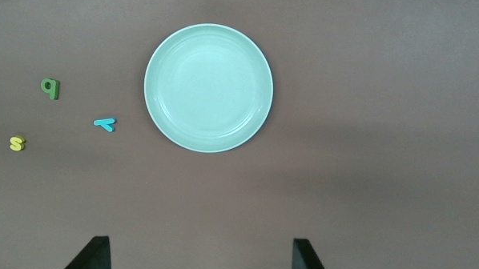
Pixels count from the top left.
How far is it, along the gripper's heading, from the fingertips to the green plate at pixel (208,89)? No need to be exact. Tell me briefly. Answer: 14 inches ahead.
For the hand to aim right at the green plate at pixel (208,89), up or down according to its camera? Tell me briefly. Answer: Up, as the camera sees it.
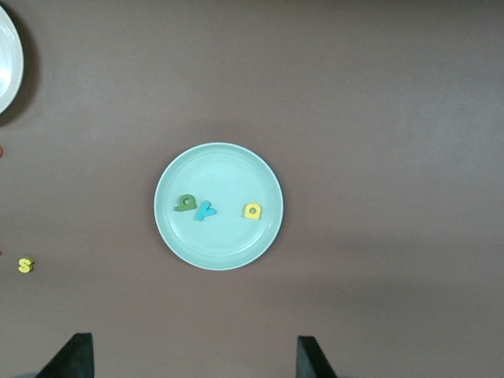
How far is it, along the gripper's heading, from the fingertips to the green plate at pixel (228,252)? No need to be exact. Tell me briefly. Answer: 16 inches ahead.
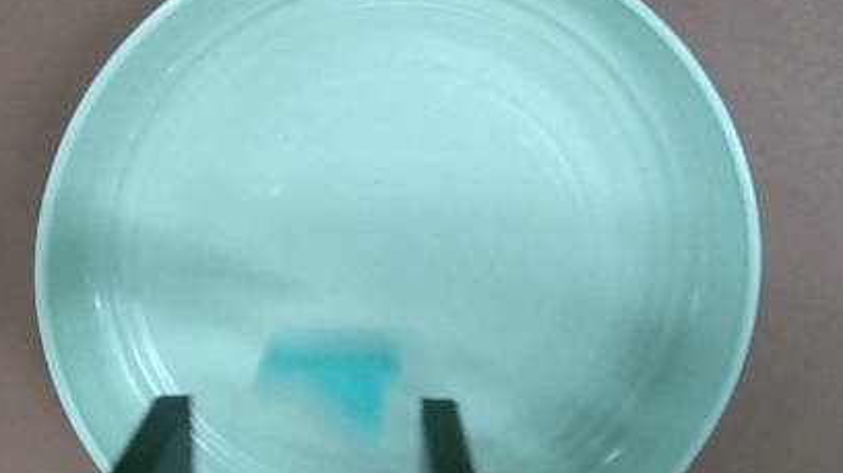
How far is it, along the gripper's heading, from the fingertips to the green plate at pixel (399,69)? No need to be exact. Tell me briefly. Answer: 3 inches ahead.
